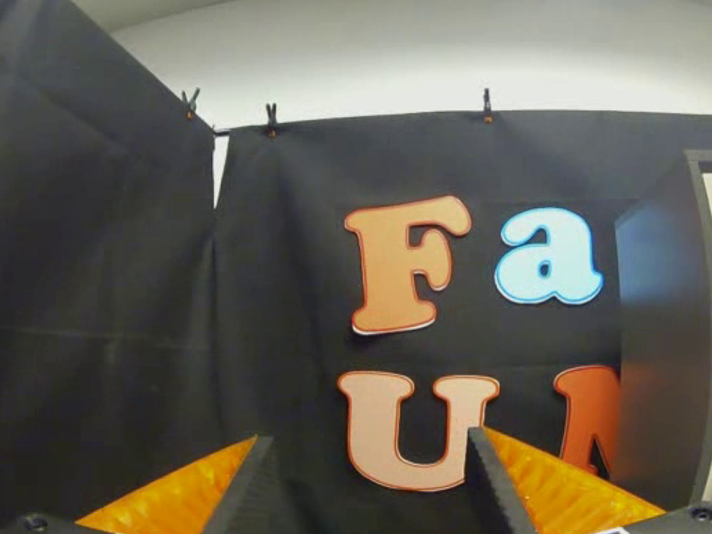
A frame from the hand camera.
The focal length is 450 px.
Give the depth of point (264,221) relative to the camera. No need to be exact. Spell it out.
one hundred eleven centimetres
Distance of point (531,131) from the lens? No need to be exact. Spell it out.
one hundred one centimetres
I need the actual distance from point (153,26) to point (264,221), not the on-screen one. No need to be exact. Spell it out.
one hundred ninety-five centimetres
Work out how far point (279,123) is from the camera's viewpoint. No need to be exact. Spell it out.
one hundred twenty-one centimetres
